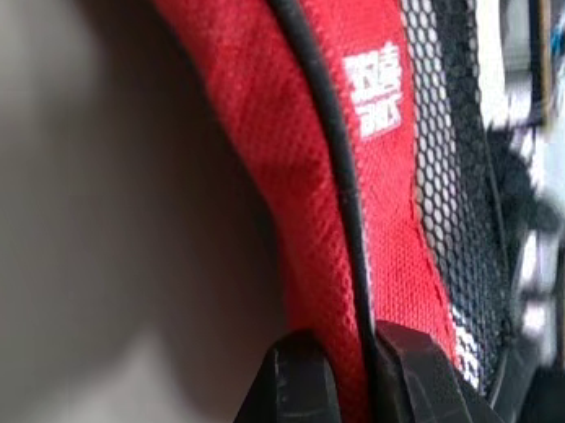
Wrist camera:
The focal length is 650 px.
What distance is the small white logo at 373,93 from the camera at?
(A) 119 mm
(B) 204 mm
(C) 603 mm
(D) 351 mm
(A)
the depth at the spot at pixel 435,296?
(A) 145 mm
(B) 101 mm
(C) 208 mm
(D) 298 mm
(A)
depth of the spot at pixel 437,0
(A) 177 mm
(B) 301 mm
(A)
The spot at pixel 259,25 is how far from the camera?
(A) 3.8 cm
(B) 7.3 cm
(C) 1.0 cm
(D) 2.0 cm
(B)
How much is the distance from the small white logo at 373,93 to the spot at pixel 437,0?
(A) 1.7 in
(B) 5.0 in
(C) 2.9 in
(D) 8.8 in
(C)
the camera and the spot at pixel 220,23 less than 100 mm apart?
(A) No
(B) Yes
(B)
